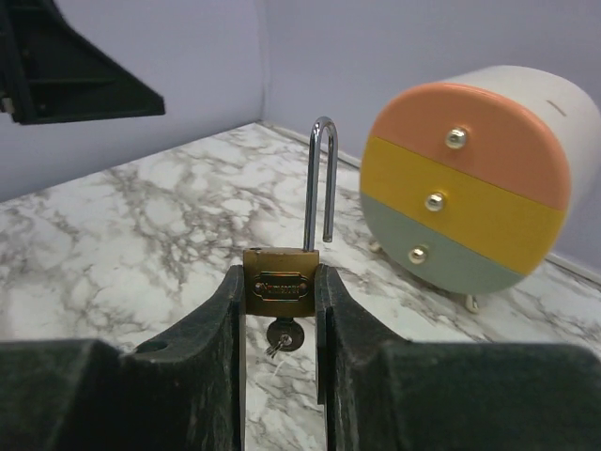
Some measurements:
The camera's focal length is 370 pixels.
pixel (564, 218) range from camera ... 13.1 inches
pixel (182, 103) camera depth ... 30.8 inches
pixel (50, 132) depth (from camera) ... 25.1 inches
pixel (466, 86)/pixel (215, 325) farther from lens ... pixel (466, 86)
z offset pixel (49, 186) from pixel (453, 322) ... 9.0 inches
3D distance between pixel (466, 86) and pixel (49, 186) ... 27.7 inches
